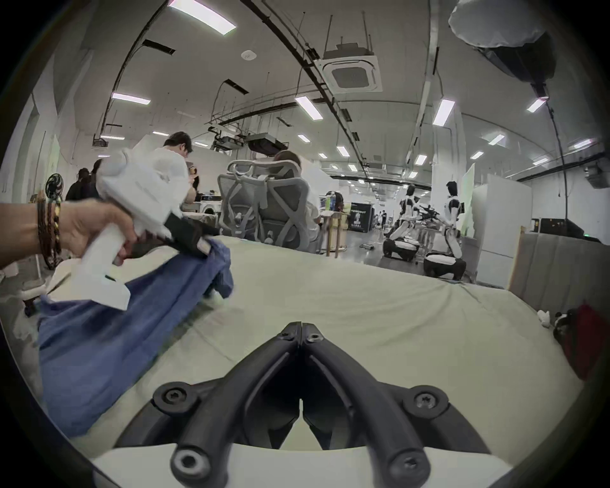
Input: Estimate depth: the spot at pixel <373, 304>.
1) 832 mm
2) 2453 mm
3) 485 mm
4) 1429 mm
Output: 3
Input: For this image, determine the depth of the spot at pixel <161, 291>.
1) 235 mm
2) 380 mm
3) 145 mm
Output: 1
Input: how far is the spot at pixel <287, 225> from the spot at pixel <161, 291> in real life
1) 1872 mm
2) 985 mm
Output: 2
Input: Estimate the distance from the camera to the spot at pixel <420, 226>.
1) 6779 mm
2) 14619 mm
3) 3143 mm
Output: 3
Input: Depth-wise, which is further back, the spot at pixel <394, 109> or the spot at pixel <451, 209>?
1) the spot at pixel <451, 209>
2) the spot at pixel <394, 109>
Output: 2
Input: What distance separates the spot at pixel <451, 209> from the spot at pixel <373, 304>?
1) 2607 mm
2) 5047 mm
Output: 1
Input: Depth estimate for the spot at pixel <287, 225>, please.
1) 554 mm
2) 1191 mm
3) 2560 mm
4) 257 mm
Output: 2
